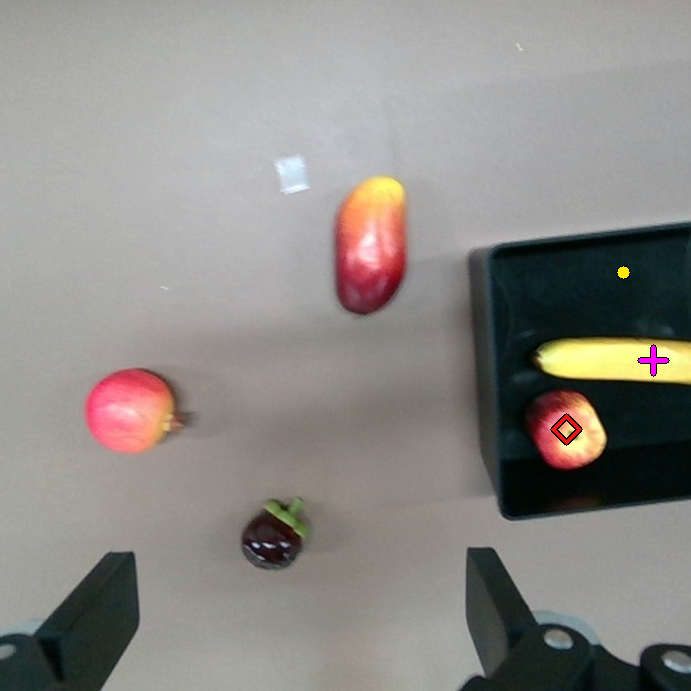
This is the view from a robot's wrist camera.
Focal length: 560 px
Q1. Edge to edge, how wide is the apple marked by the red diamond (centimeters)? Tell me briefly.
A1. Approximately 6.3 centimeters.

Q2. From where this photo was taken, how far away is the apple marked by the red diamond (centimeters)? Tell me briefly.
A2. Approximately 50.9 centimeters.

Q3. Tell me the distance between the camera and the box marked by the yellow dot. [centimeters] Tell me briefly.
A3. It's 53.8 centimeters away.

